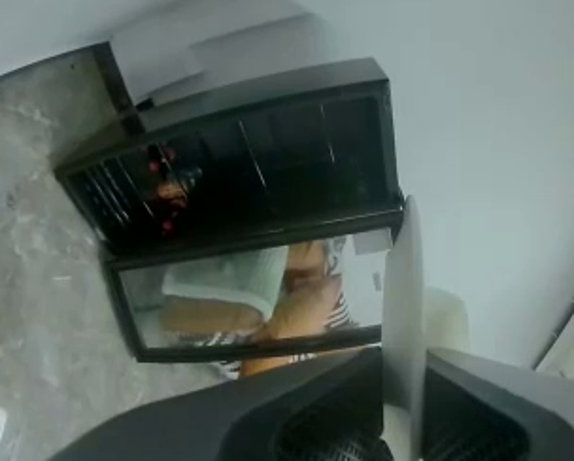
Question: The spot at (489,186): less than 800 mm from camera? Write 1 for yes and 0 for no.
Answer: 0

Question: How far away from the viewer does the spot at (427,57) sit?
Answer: I'd say 32.5 in.

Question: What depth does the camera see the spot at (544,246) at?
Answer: About 50.5 in from the camera.

